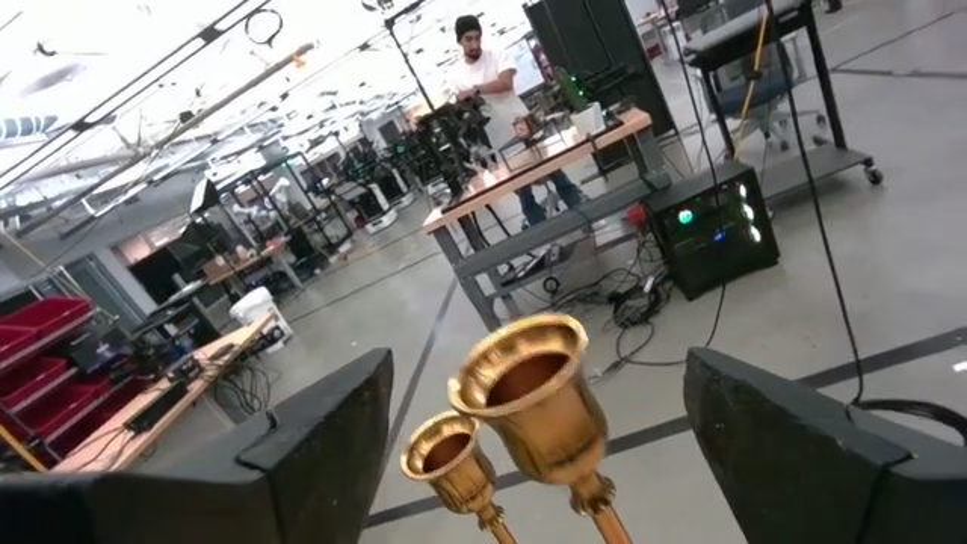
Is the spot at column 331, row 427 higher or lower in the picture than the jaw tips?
lower
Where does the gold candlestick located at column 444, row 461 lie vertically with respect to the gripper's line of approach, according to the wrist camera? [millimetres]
70 down
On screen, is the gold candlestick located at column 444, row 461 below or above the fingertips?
below
